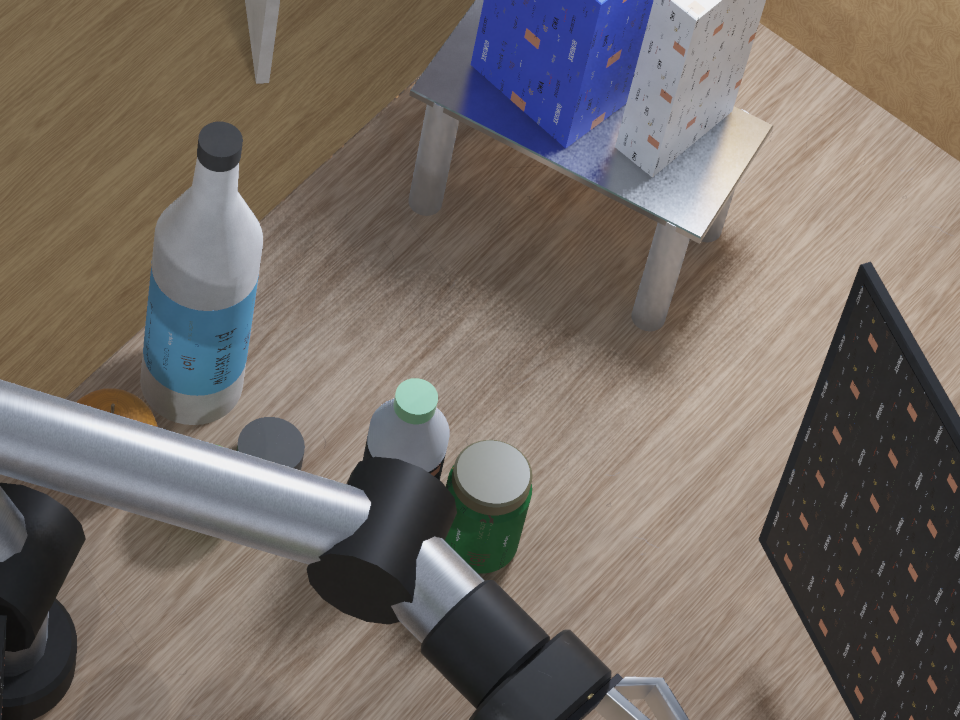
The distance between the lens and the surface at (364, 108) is 4.06 meters.
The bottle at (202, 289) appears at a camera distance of 2.65 meters.
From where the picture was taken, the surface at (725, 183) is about 2.81 meters away.
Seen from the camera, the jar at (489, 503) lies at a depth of 2.68 meters.
